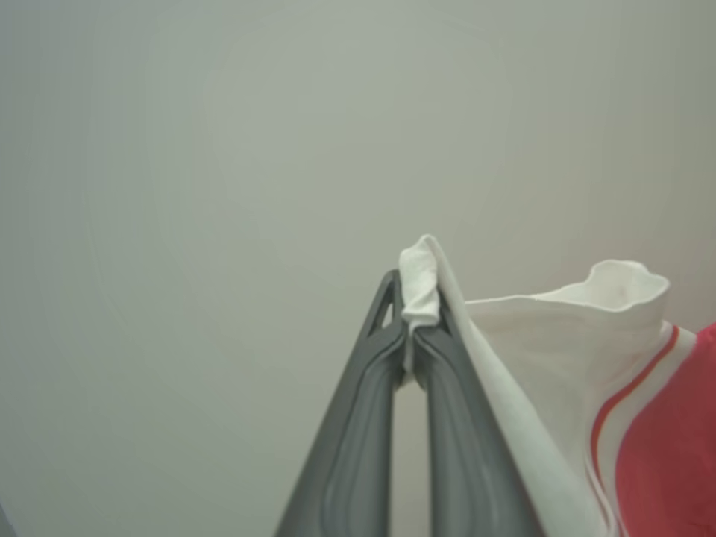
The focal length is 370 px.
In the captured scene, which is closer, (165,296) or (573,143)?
(573,143)

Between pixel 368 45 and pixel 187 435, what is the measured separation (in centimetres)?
40.4

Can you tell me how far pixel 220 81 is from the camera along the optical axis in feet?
1.09

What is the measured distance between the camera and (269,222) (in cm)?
34.1

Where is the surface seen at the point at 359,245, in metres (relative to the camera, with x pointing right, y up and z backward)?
(0.002, 0.023, -0.342)

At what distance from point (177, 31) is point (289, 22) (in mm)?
104

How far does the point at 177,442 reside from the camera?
1.198 ft

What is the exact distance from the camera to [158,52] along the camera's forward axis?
13.28 inches

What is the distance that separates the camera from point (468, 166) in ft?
1.05

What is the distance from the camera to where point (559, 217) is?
0.32 meters

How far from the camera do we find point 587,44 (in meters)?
0.30

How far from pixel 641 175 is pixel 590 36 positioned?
0.452 feet

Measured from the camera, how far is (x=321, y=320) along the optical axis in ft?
1.18

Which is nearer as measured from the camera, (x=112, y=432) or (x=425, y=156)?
(x=425, y=156)

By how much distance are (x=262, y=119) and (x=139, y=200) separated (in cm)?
13.6

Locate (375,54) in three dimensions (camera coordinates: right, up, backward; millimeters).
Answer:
(16, 195, -321)

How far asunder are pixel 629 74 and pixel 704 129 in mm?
89

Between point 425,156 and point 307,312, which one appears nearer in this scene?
point 425,156

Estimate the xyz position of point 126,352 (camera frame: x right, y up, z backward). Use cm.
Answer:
(-21.5, -7.8, -35.7)

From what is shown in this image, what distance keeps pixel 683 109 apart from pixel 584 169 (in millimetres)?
108

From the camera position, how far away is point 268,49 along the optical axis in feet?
1.07
